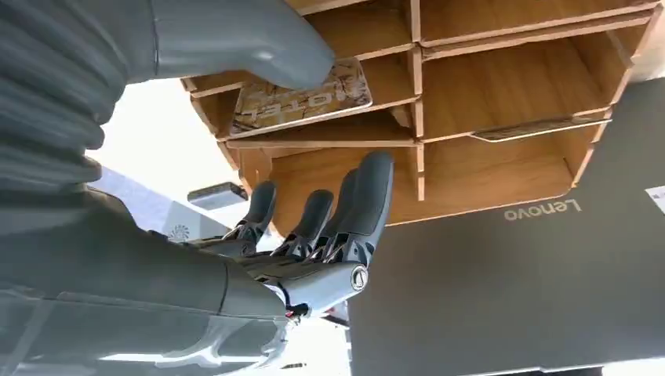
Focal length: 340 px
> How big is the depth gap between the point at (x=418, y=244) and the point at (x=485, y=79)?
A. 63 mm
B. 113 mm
B
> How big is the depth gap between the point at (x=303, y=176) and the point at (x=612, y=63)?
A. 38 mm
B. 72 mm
B
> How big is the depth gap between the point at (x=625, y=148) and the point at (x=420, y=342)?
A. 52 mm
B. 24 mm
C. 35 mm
A
